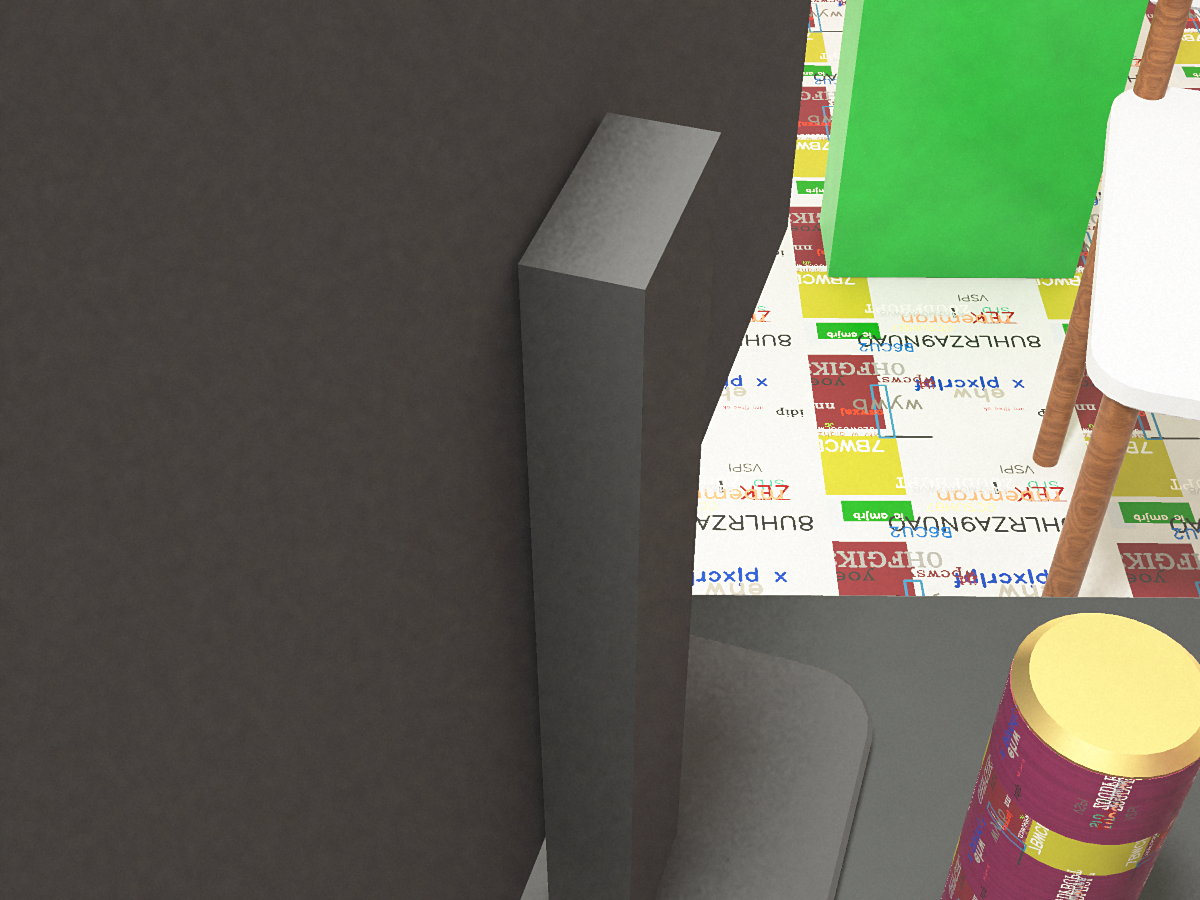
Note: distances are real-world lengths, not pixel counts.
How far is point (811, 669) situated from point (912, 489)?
1136mm

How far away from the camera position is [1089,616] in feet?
1.371

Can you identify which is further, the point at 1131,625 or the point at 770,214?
the point at 770,214

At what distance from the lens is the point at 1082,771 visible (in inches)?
15.37

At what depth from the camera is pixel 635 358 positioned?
29.8 centimetres

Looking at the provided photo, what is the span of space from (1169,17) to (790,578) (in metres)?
0.633

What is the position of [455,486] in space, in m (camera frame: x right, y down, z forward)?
(-0.027, 0.007, 0.289)

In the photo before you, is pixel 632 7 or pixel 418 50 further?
pixel 632 7

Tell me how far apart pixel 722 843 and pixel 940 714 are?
0.334 ft

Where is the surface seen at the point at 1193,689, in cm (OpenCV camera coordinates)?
(15.4, 6.2, 40.1)

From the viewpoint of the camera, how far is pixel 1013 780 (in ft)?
1.358

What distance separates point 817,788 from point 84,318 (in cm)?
40.8

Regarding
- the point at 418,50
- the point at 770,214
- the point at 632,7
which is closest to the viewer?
the point at 418,50

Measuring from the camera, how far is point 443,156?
0.807ft

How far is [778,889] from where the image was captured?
497mm

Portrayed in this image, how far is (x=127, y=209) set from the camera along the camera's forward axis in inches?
6.37

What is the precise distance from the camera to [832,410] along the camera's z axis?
69.05 inches

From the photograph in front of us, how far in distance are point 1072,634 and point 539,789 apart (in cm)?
14.9

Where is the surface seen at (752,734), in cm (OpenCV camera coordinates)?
(5.3, 9.9, 54.0)

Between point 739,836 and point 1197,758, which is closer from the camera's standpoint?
point 1197,758

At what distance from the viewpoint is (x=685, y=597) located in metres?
0.417

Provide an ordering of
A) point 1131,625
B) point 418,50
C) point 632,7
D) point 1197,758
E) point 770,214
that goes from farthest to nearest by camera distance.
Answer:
point 770,214, point 1131,625, point 1197,758, point 632,7, point 418,50

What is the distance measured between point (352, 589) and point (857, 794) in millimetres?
317
